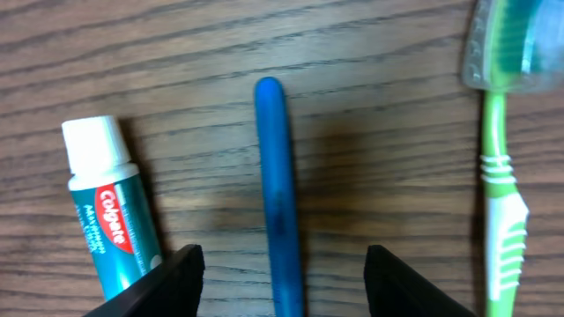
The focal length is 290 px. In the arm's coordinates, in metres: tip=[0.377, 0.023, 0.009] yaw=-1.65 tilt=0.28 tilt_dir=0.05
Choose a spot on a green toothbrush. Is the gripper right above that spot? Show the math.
Green toothbrush: pixel (498, 176)
Spot straight below the gripper: (279, 253)
Gap right in the image: about 0.073 m
Gap up in the image: about 0.028 m
Image right, in the arm's axes = (cos(yaw), sin(yaw)) = (cos(-1.65), sin(-1.65)) = (-0.079, -0.997)
Image up, in the arm's axes = (-sin(yaw), cos(yaw)) = (0.997, -0.079)
Move = gap right * image right + gap up * image up = 0.073 * (-0.079, -0.997) + 0.028 * (0.997, -0.079) = (0.022, -0.075) m
Target = tip + move = (0.377, 0.023) + (0.022, -0.075) = (0.399, -0.052) m
Distance to move = sqrt(0.022^2 + (-0.075)^2) = 0.078 m
Lined up (within 0.02 m)? 0.078 >= 0.02, so no
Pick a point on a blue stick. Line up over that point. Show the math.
Blue stick: pixel (275, 176)
Spot straight below the gripper: (279, 253)
Gap right in the image: about -0.002 m
Gap up in the image: about 0.027 m
Image right, in the arm's axes = (cos(yaw), sin(yaw)) = (cos(-1.65), sin(-1.65)) = (-0.079, -0.997)
Image up, in the arm's axes = (-sin(yaw), cos(yaw)) = (0.997, -0.079)
Move = gap right * image right + gap up * image up = -0.002 * (-0.079, -0.997) + 0.027 * (0.997, -0.079) = (0.027, 0.000) m
Target = tip + move = (0.377, 0.023) + (0.027, 0.000) = (0.404, 0.023) m
Distance to move = sqrt(0.027^2 + 0.000^2) = 0.027 m
Lined up before the move (within 0.02 m)? 0.027 >= 0.02, so no
